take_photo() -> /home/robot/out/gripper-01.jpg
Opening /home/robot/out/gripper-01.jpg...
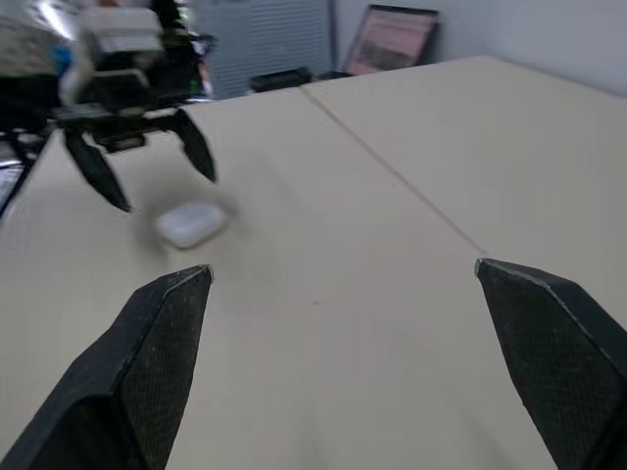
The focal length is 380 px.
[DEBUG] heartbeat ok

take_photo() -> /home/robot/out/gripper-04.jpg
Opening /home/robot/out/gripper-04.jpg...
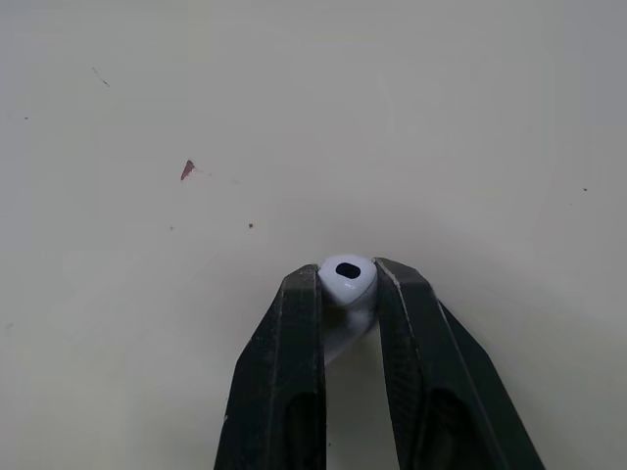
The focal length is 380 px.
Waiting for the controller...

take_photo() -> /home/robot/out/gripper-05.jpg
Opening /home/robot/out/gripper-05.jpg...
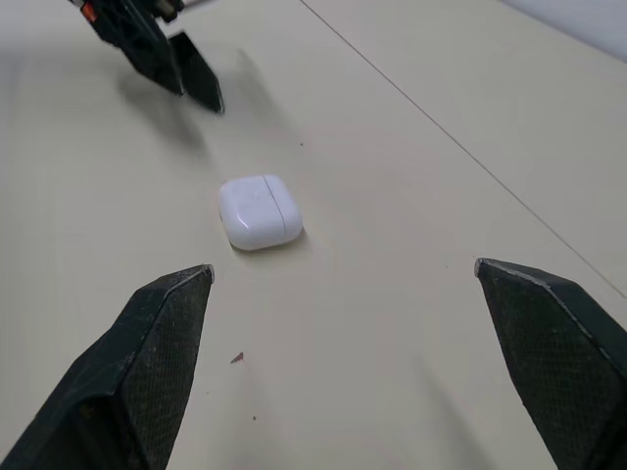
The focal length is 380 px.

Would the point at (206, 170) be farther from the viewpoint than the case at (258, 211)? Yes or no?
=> Yes
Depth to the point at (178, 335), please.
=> ~74 millimetres
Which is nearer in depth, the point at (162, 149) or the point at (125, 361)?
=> The point at (125, 361)
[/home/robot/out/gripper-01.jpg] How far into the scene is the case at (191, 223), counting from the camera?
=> ~366 millimetres
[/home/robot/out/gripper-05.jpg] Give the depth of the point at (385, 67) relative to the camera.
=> ~441 millimetres
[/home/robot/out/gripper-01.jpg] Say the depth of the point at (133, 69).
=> ~266 millimetres
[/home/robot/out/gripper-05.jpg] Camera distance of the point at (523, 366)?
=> ~81 millimetres
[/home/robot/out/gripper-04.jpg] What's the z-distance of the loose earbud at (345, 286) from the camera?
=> ~89 millimetres
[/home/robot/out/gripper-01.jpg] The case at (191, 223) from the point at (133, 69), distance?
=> ~145 millimetres
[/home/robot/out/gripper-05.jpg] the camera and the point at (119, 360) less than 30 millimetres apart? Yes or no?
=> No
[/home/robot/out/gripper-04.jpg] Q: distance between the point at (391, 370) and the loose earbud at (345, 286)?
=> ~21 millimetres
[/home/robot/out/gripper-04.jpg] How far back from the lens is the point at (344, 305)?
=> ~89 millimetres
